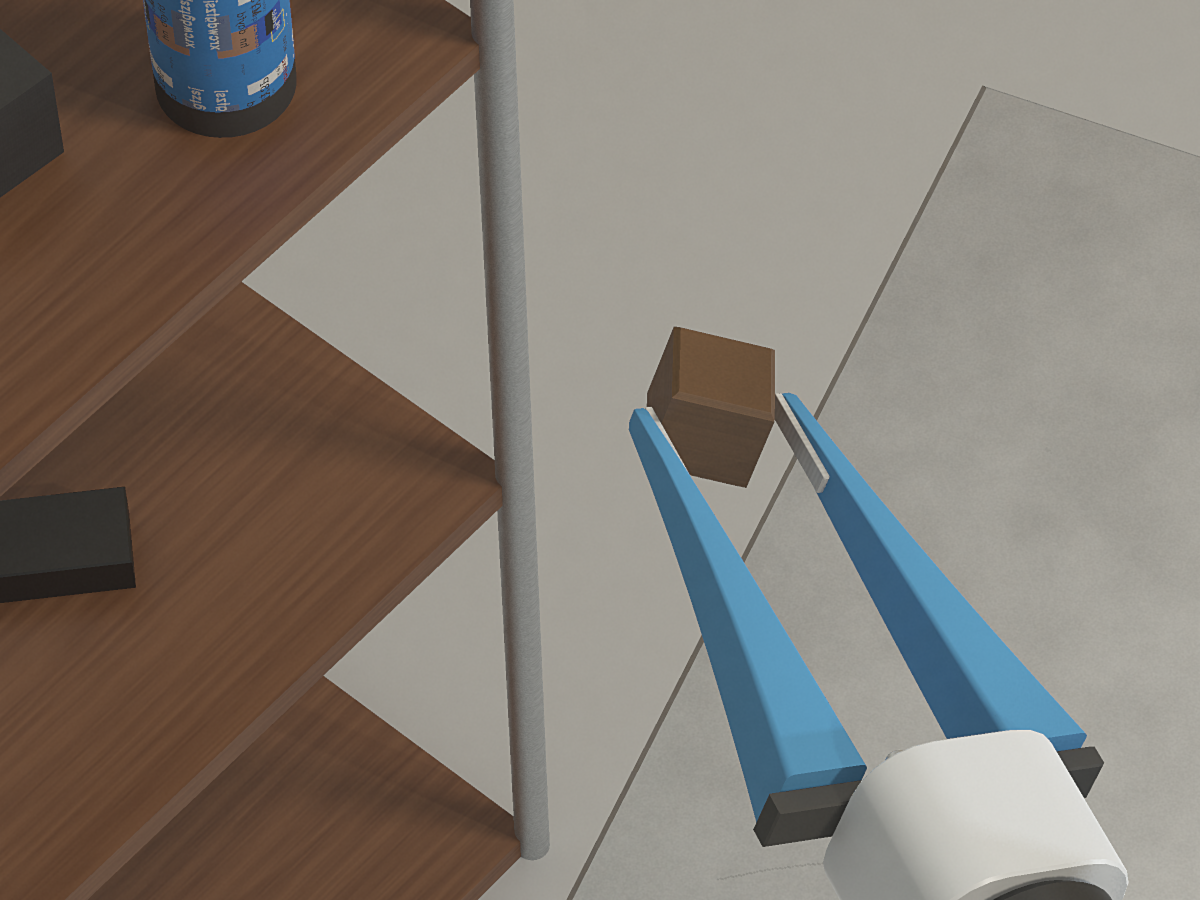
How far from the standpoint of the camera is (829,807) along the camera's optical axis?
1.132 meters

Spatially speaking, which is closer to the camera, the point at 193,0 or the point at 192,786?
the point at 193,0

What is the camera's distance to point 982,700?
3.819 feet

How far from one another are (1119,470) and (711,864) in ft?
0.552

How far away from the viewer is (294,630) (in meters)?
2.124

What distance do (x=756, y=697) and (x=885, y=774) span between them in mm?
38

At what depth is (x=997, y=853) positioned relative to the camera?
1109mm

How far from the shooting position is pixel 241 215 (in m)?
1.883

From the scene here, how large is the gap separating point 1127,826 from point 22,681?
0.848 metres

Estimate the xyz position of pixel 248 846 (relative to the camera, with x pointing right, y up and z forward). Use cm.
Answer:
(-16.3, -18.4, 240.0)

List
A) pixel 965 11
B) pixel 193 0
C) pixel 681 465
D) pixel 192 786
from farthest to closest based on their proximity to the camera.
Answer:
pixel 965 11 > pixel 192 786 > pixel 193 0 > pixel 681 465

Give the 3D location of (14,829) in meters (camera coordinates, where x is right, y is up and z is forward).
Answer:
(-0.235, -0.152, 2.071)

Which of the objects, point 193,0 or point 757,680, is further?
point 193,0

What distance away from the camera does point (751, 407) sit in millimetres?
1208

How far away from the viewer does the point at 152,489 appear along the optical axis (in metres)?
2.166

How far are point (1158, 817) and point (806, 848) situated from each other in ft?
0.304

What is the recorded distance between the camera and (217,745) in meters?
2.092
